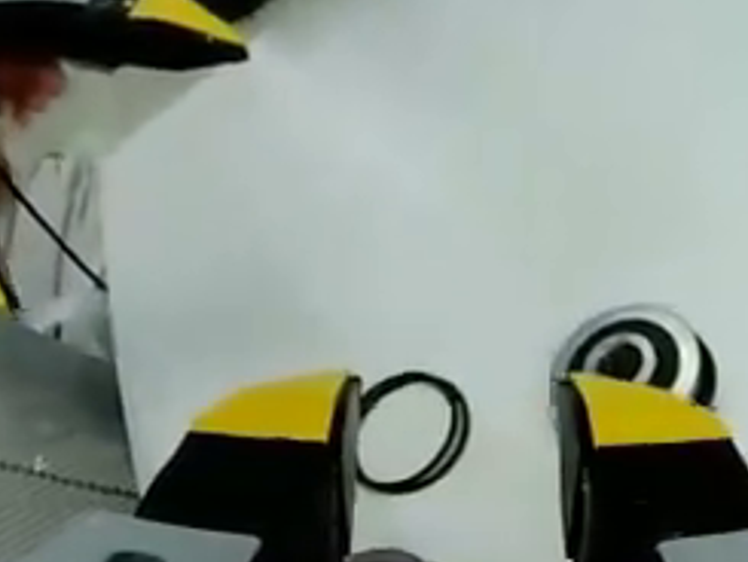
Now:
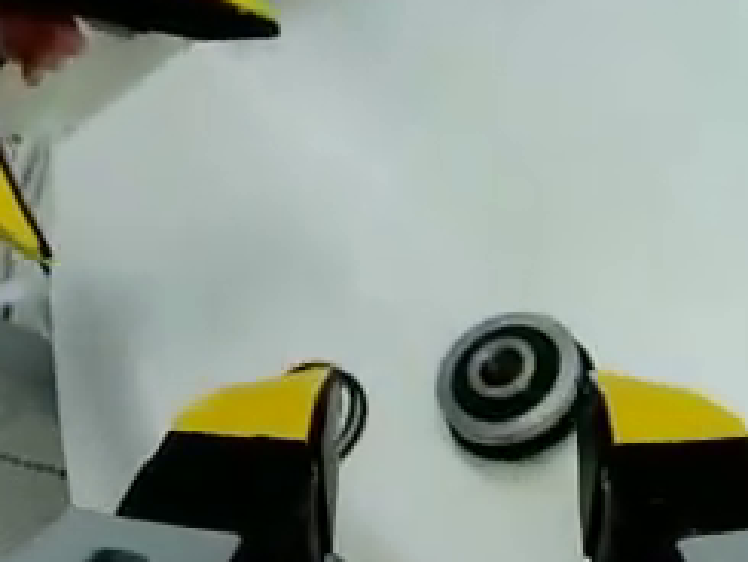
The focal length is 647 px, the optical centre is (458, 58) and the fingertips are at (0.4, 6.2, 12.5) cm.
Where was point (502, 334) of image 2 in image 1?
[617, 329]
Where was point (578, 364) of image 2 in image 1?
[697, 354]
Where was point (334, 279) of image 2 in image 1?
[373, 283]
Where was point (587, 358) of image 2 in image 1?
[703, 347]
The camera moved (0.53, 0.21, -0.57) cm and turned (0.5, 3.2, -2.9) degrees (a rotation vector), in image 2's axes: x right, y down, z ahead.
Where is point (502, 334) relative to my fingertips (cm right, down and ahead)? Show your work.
Match in image 1: (617, 329)
Lens distortion: too large to triangulate
Depth: about 17.3 cm
Right of the camera: about 1.2 cm
Down from the camera: about 7.9 cm
From the fingertips = (right, down, depth) - fingertips = (1.2, 7.9, 17.3) - (0.4, 6.2, 12.5) = (0.8, 1.7, 4.8) cm
Is that point where the fingertips would close? no
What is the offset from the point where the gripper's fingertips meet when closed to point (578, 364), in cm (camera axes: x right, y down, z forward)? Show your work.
Match in image 1: (697, 354)
Lens distortion: too large to triangulate
Depth: about 15.8 cm
Right of the camera: about 3.2 cm
Down from the camera: about 8.2 cm
From the fingertips = (right, down, depth) - fingertips = (3.2, 8.2, 15.8) - (0.4, 6.2, 12.5) = (2.8, 2.0, 3.3) cm
Is that point where the fingertips would close? no
